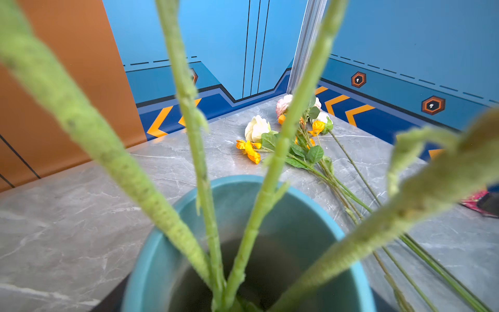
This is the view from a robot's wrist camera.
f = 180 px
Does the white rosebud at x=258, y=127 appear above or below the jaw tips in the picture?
above
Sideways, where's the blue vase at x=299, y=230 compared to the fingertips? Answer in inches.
right: 1
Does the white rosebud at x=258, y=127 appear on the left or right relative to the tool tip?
right
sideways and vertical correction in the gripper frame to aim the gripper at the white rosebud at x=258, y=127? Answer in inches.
right: 2, down: 2
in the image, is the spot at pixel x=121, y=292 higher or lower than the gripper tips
lower
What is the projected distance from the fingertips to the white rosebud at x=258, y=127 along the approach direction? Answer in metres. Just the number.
0.35
